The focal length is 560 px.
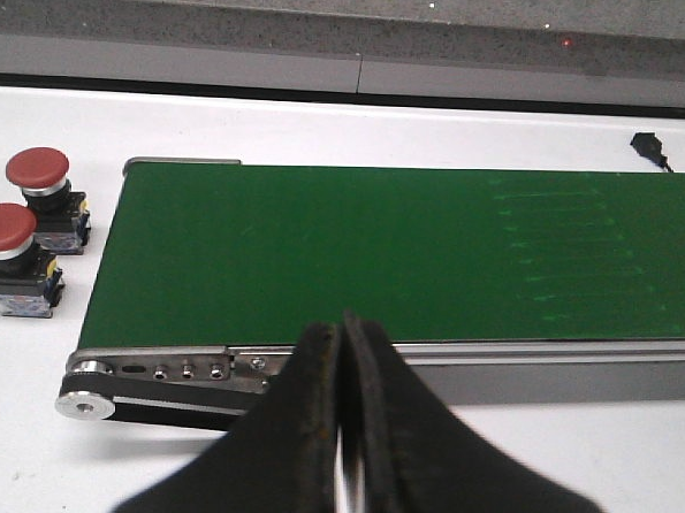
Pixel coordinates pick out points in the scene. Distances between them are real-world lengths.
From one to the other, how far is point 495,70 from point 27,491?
1.693 feet

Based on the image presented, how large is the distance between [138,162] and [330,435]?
350mm

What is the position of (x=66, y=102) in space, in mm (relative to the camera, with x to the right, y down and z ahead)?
(-264, -147, 535)

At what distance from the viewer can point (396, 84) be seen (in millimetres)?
571

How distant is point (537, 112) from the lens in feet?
1.979

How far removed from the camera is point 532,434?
36.1 cm

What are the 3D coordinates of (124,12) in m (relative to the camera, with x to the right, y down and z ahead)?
(-0.193, -0.217, 0.495)

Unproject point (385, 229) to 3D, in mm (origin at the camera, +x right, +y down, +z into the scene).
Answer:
(28, -18, 369)

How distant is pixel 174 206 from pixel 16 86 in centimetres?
30.6

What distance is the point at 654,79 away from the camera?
0.588 meters

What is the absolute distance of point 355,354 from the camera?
106 mm

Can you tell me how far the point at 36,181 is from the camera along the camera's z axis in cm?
36.0

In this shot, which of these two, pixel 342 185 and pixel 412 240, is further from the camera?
pixel 342 185

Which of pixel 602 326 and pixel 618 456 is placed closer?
pixel 602 326

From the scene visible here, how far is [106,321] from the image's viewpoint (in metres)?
0.304

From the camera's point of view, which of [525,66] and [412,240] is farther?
[525,66]

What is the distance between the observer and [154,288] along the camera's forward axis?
0.321m

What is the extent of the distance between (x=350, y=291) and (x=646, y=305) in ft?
0.589

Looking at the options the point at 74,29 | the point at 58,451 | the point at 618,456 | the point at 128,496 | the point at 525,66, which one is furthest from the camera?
the point at 525,66

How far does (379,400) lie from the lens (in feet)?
0.280

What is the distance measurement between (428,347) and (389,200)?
115mm

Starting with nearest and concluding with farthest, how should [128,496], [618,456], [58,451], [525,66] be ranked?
1. [128,496]
2. [58,451]
3. [618,456]
4. [525,66]

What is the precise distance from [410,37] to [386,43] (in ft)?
0.076
